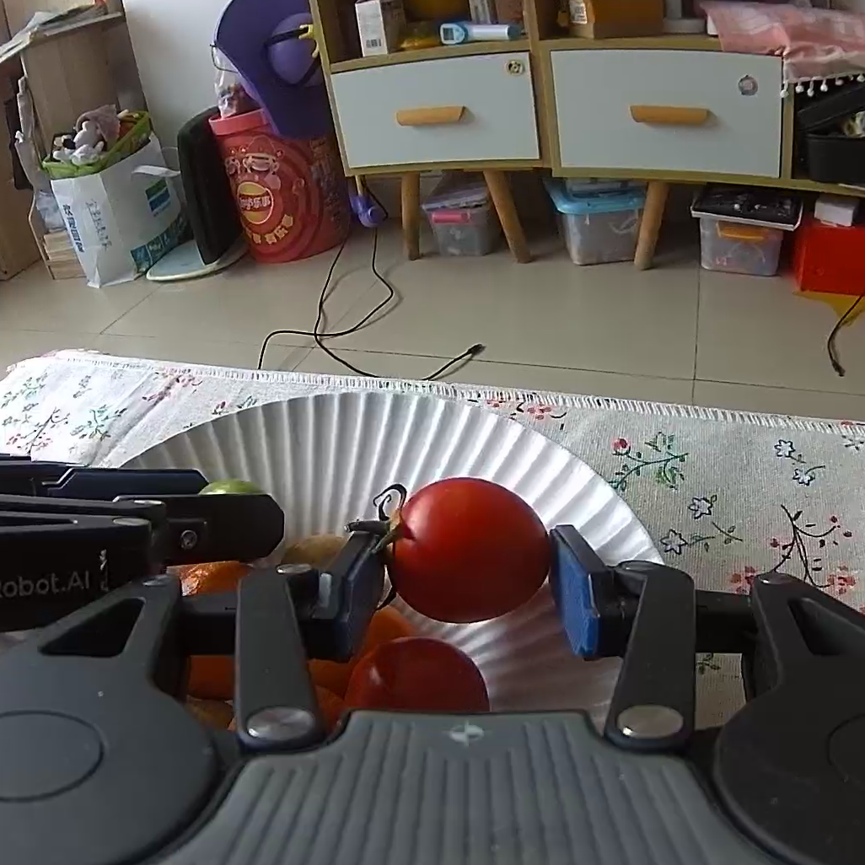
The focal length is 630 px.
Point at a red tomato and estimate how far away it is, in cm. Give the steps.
Position in the image: (470, 557)
Edges: (457, 622), (487, 481)
Size in the image = √((487 - 457)² + (622 - 481)²) = 144 px
True size ≈ 3.1 cm
Distance = focal length × true size / size in the image = 630 × 3.1 / 144 = 13.6 cm
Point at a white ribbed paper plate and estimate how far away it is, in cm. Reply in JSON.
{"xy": [330, 451], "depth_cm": 21.5}
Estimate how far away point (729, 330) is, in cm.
87.7
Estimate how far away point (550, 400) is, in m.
0.267
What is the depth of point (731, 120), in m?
0.818
